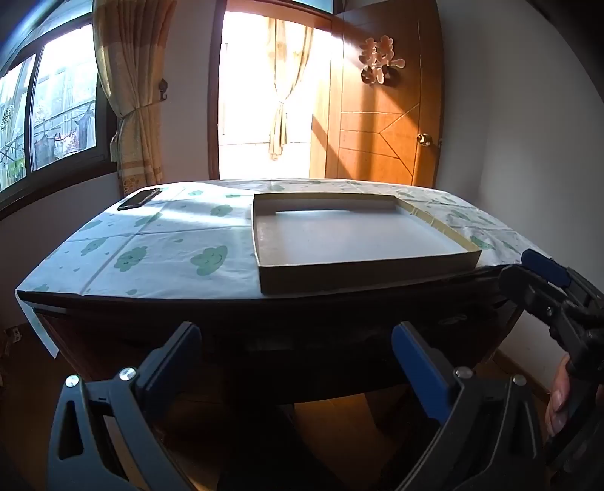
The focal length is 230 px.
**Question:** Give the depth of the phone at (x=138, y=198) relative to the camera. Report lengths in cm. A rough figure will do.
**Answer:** Depth: 45 centimetres.

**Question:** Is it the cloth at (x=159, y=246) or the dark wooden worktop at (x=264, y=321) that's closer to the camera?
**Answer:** The dark wooden worktop is the nearer one.

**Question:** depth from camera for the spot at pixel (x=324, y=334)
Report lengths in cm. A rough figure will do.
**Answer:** Approximately 20 centimetres.

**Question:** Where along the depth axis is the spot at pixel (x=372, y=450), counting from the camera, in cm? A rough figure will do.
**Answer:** Somewhere near 57 centimetres.

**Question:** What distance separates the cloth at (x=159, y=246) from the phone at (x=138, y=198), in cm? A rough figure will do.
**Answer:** Estimated: 30 centimetres.

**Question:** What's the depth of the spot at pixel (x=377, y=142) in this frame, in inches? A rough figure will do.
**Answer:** The camera is 38 inches from the spot at pixel (x=377, y=142).

